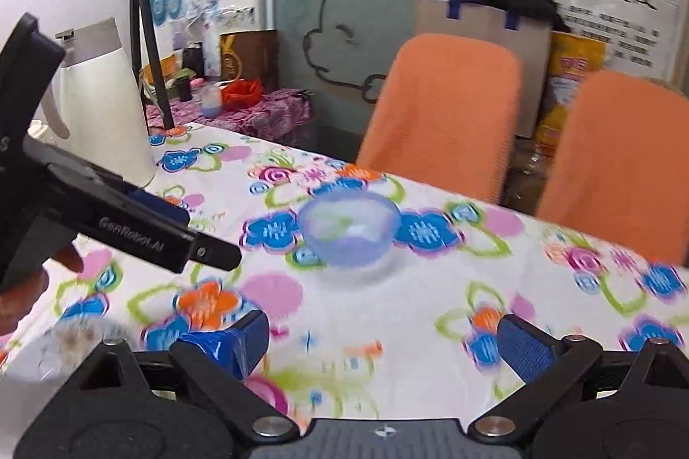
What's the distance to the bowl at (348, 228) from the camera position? The camera is separated from the bowl at (348, 228) by 411 mm.
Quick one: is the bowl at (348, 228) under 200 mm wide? Yes.
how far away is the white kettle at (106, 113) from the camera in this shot The white kettle at (106, 113) sits 384 mm from the camera.
